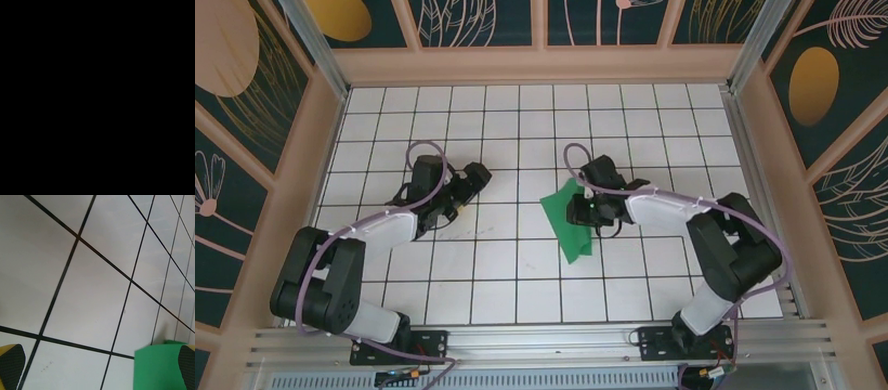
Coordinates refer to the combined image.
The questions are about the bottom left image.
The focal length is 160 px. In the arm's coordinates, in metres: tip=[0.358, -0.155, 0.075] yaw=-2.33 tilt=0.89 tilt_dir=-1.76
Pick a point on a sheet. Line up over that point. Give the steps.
Sheet: at (156, 367)
Going straight down, the gripper lands at: (47, 331)
Gap right in the picture ≈ 0.182 m
Gap up in the picture ≈ -0.092 m
Picture right, in the arm's axes = (cos(yaw), sin(yaw)) = (cos(-2.33), sin(-2.33)) = (-0.688, -0.725)
Picture up, in the arm's axes = (-sin(yaw), cos(yaw)) = (0.725, -0.688)
Move = gap right × picture right + gap up × picture up = 0.182 × (-0.688, -0.725) + (-0.092) × (0.725, -0.688) = (-0.192, -0.069) m
New position = tip + move = (0.358, -0.155) + (-0.192, -0.069) = (0.166, -0.224) m
Distance to move = √((-0.192)² + (-0.069)²) = 0.204 m
Already lined up (within 0.02 m)? 0.204 ≥ 0.02, so no
